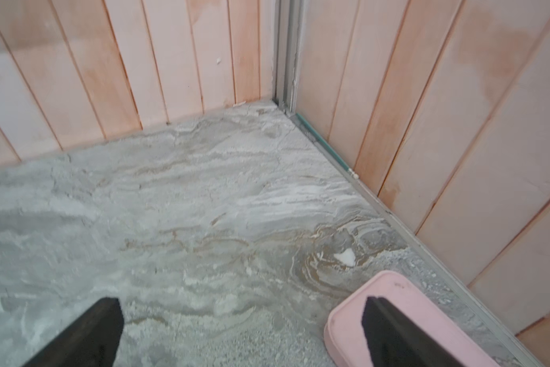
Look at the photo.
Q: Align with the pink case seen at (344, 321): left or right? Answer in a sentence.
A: The lateral correction needed for the pink case seen at (344, 321) is to the right.
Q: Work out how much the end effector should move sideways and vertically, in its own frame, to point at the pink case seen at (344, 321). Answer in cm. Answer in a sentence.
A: Aligning the claw with the pink case seen at (344, 321) in the tool frame takes 7.9 cm to the right and 11.4 cm down.
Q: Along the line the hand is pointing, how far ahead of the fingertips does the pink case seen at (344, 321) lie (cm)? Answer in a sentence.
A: The axial distance from the jaws to the pink case seen at (344, 321) is 7.4 cm.
